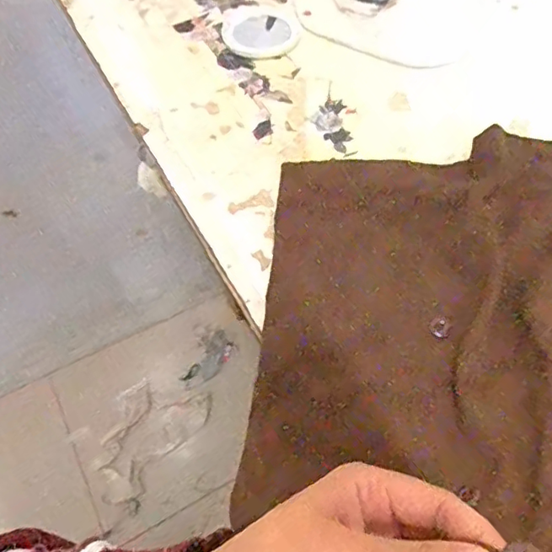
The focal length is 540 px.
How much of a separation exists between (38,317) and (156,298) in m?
0.226

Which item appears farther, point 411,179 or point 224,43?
point 224,43

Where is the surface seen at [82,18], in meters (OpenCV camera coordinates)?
(-0.196, -0.262, 0.564)

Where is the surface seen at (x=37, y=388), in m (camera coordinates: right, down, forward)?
(-0.489, 0.230, 1.143)

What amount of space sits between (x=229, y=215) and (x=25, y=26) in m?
0.448

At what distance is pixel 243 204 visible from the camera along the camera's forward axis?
1.383ft

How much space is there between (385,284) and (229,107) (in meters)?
0.226

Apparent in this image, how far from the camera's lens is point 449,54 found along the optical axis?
0.505 metres

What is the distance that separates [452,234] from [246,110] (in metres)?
0.214

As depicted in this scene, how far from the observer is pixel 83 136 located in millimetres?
832

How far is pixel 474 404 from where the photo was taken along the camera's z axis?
0.994 ft

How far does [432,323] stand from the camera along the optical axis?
13.37 inches

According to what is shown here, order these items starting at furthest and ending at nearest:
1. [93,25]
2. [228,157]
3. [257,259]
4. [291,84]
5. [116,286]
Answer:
[116,286], [93,25], [291,84], [228,157], [257,259]

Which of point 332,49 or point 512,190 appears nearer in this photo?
point 512,190

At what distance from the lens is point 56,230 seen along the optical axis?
0.946 metres

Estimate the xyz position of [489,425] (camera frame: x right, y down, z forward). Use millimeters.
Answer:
(117, 82, 292)

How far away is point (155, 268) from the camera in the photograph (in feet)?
3.654

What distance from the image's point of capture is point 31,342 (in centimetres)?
108.8

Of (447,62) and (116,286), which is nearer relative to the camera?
(447,62)

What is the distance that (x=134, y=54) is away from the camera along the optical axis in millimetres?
517

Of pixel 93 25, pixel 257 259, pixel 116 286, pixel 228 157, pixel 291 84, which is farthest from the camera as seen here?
pixel 116 286

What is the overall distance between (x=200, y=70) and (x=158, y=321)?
2.512ft
